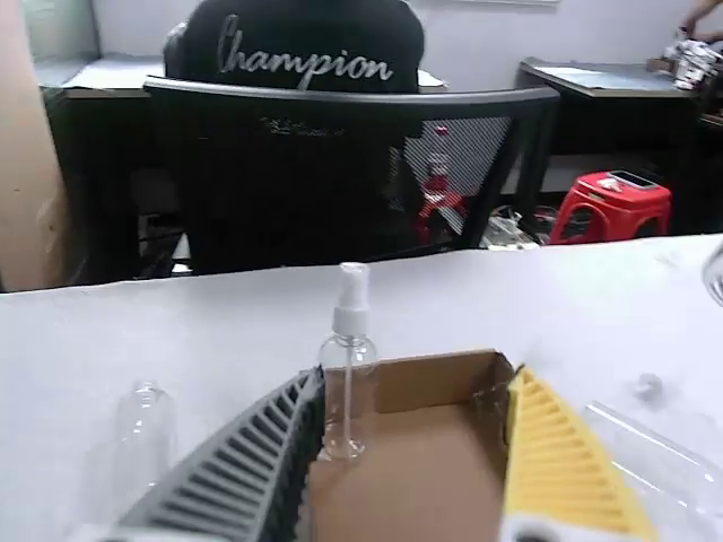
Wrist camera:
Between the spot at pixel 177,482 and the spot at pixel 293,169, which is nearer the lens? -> the spot at pixel 177,482
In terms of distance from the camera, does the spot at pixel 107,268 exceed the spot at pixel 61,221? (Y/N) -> Y
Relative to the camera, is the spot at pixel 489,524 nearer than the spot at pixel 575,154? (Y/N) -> Y
